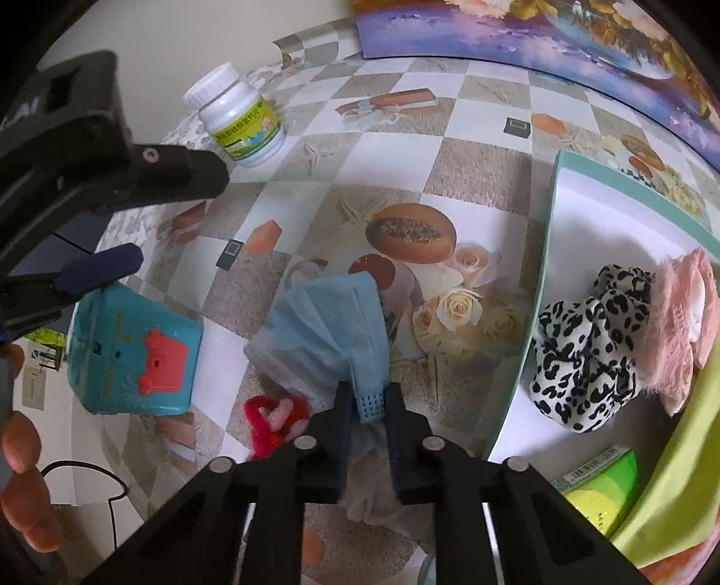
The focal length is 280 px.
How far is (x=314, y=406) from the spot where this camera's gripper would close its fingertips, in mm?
27

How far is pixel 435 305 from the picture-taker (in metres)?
0.137

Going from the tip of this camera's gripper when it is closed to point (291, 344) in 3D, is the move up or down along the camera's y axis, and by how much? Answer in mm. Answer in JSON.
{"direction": "up", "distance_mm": 23}

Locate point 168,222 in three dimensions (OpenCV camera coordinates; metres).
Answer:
(-0.232, -0.111, 0.250)

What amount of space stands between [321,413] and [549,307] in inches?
4.20

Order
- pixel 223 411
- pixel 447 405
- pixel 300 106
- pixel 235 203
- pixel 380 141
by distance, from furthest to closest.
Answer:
pixel 300 106
pixel 235 203
pixel 380 141
pixel 223 411
pixel 447 405

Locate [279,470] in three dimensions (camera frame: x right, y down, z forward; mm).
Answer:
(-23, 42, 64)

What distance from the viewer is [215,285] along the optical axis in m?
0.189

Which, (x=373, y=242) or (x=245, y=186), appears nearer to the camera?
(x=373, y=242)

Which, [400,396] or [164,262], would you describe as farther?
[164,262]

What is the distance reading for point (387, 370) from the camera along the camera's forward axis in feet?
0.407

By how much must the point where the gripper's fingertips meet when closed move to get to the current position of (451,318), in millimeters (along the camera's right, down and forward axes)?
(42, -36, 4)

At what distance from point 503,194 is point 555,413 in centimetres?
12.7

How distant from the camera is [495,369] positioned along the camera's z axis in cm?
12.0

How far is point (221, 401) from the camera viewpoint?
0.524 feet

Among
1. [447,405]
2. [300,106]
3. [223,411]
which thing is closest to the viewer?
[447,405]

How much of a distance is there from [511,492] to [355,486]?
3.51 inches

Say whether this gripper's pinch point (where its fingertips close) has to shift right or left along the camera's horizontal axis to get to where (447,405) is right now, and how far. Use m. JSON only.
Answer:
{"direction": "right", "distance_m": 0.038}

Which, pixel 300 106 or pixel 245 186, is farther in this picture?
pixel 300 106

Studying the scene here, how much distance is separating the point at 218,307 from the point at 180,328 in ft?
0.113

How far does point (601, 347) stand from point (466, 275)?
7.9cm

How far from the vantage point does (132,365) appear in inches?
4.59

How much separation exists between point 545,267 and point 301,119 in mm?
268

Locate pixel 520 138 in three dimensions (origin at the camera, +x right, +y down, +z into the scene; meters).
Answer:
(0.116, -0.132, 0.150)

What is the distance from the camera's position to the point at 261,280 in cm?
17.6

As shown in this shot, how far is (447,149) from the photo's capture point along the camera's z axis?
0.164 meters

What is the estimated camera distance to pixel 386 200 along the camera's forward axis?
0.541 ft
